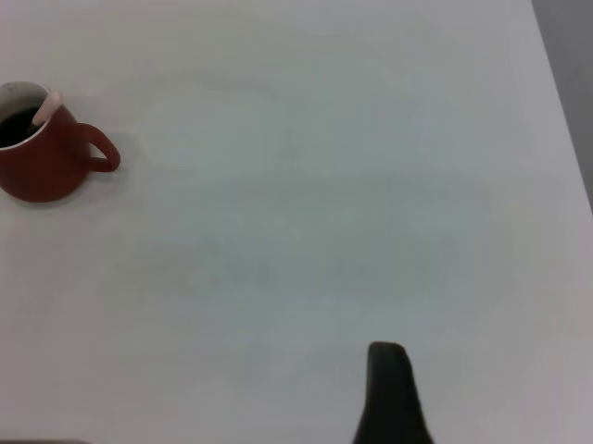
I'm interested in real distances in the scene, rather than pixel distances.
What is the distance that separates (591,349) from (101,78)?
568mm

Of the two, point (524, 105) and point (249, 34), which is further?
point (249, 34)

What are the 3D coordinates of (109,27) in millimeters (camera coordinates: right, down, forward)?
(-218, -240, 682)

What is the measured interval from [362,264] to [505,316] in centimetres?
13.3

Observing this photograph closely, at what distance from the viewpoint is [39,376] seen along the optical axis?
48.1cm

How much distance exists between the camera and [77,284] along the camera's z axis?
522mm

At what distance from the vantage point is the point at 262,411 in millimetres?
466

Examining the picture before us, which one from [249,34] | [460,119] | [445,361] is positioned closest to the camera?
[445,361]

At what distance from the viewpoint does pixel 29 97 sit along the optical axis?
0.53 meters

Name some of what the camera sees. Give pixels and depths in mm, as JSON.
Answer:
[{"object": "cup", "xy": [42, 166], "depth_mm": 512}]

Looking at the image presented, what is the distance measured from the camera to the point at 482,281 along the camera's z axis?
0.52 meters

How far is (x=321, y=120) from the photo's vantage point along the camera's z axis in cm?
61.1

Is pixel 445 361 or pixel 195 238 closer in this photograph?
pixel 445 361

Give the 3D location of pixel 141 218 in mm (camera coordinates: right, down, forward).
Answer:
(-147, -8, 555)

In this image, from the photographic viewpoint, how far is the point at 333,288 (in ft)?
1.70

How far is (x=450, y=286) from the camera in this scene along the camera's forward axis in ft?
1.70

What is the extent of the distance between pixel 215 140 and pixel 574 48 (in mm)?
489

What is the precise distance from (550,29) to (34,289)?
69.1 cm
